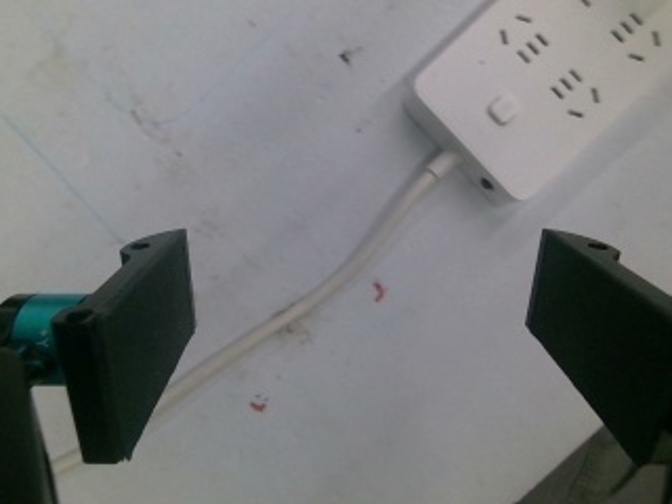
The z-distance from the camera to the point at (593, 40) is 23.6cm.
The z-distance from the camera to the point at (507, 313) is 26.5cm.
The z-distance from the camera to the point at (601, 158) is 26.5cm.
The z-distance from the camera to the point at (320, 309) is 26.4cm.
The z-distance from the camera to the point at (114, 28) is 26.1cm.
